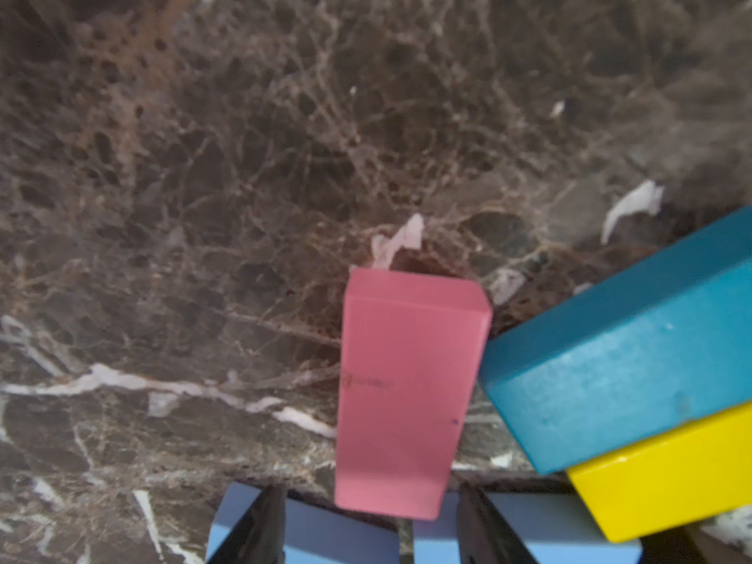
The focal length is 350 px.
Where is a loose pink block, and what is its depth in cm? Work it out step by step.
Location: (406, 392)
Edge pixels: (340, 387), (468, 402)
Size in the image = √((468 - 340)² + (402 - 387)²) = 129 px
True size ≈ 2.8 cm
Depth = focal length × true size / size in the image = 350 × 2.8 / 129 = 7.6 cm
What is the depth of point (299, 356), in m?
0.093
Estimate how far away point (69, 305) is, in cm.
9.2
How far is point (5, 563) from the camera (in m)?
0.158
